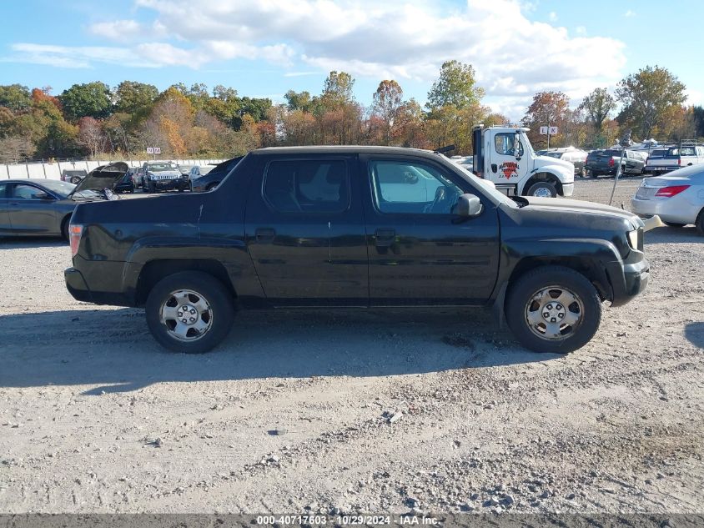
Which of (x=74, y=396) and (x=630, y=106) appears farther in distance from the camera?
(x=630, y=106)

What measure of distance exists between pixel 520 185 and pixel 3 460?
14870mm

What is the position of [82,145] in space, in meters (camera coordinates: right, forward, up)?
(-33.89, 74.09, 14.92)

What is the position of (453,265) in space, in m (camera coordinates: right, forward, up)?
(0.90, 5.20, -0.01)

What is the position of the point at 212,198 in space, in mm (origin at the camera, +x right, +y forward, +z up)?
(-1265, 5325, 597)

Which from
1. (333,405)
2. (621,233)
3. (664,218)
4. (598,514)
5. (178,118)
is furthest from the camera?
(178,118)

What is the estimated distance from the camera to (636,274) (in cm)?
528

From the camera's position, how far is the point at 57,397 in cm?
465

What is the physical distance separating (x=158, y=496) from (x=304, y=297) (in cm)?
242

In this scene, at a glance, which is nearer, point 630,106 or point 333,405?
point 333,405

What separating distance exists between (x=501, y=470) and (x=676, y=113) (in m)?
73.1

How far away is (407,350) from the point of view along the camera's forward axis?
5.48 metres

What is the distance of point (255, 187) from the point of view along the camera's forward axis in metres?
5.31

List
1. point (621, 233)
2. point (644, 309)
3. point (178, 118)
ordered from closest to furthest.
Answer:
point (621, 233) → point (644, 309) → point (178, 118)

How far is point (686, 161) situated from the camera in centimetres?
2871

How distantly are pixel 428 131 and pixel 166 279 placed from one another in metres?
47.2

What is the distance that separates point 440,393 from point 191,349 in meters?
2.35

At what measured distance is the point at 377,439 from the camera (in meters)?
3.90

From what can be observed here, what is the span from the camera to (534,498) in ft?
10.5

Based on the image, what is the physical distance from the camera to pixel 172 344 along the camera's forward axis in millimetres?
5439

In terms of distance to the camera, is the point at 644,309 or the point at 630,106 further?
the point at 630,106

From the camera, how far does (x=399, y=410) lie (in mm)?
4301

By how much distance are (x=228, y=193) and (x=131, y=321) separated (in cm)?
228
